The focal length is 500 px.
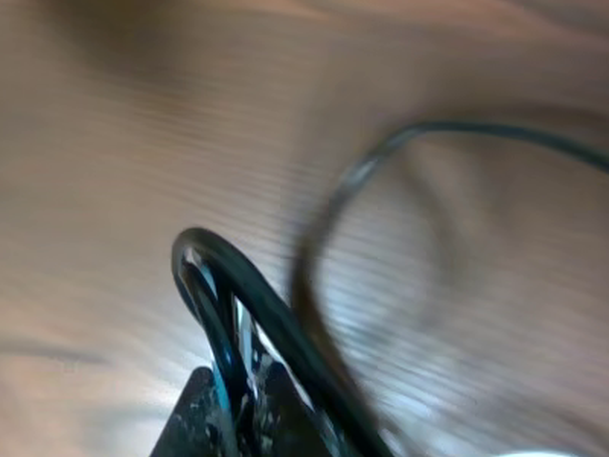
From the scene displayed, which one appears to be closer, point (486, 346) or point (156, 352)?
point (486, 346)

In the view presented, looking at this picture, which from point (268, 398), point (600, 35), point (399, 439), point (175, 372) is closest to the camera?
point (268, 398)

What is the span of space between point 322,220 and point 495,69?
0.264 ft

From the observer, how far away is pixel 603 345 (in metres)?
0.18

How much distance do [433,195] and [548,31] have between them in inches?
2.53

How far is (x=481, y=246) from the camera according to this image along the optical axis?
0.610 ft

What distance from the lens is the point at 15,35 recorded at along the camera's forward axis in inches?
9.93

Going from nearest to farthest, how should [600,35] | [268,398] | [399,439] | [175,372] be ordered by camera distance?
[268,398] → [600,35] → [399,439] → [175,372]

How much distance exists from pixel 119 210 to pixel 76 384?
0.317ft

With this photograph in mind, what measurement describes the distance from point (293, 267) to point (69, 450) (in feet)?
0.54

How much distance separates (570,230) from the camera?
178 millimetres

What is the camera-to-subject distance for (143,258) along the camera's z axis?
22.9cm

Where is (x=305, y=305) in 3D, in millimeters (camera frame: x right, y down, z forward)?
(0, 32, 205)

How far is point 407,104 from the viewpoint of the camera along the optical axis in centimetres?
19.2

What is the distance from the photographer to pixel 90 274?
0.786 ft

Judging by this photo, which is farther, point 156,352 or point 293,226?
point 156,352

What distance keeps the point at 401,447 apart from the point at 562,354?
0.217 feet

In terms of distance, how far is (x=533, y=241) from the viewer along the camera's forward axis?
18.1 centimetres

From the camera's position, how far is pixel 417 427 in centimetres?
19.3

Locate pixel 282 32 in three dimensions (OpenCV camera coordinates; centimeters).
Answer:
(-1.0, -8.1, 20.6)

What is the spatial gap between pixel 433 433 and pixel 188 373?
10.7 cm

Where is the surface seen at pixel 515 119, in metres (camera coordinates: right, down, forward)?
(0.071, -0.037, 0.182)

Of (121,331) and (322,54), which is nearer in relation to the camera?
(322,54)
